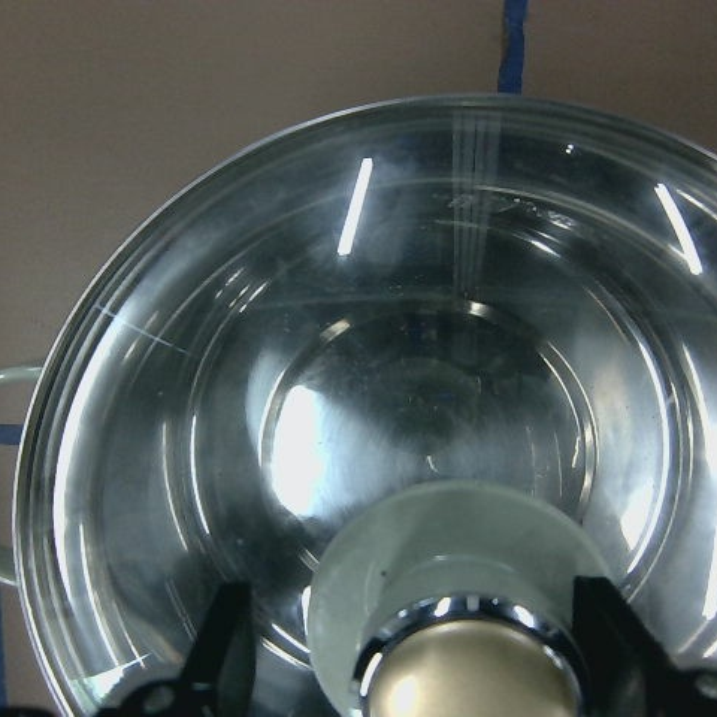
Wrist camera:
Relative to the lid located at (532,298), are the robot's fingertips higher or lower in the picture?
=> Lower
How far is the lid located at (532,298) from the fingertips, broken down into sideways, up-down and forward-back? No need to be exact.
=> Right 54mm, up 69mm, forward 112mm
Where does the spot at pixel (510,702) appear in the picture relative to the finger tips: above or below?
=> Below
